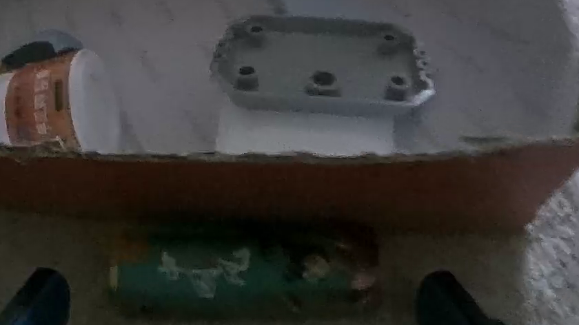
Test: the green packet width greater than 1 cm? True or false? true
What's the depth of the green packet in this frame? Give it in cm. about 11.5 cm
